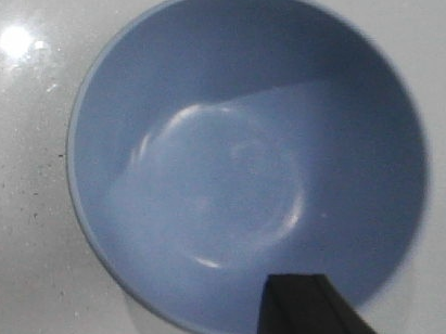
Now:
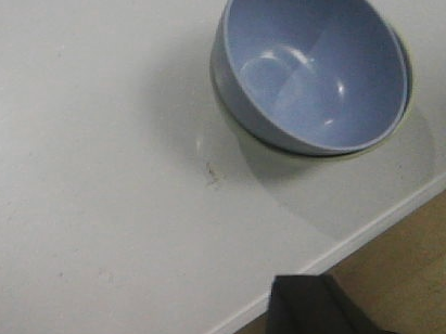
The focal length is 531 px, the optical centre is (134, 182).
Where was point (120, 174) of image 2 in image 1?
out of view
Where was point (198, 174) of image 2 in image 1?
out of view
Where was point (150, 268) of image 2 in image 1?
out of view
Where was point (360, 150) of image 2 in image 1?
out of view
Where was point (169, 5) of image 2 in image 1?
out of view
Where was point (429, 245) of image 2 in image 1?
out of view
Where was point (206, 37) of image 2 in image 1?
out of view
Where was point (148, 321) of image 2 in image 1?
out of view
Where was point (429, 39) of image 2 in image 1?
out of view
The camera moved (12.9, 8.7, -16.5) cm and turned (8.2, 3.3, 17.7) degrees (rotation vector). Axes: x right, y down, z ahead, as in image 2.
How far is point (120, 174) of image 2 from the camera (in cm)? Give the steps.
Match in image 1: out of view, so can't triangulate
Depth ≈ 39.5 cm
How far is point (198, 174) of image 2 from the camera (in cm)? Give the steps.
Match in image 1: out of view, so can't triangulate
Depth ≈ 39.3 cm
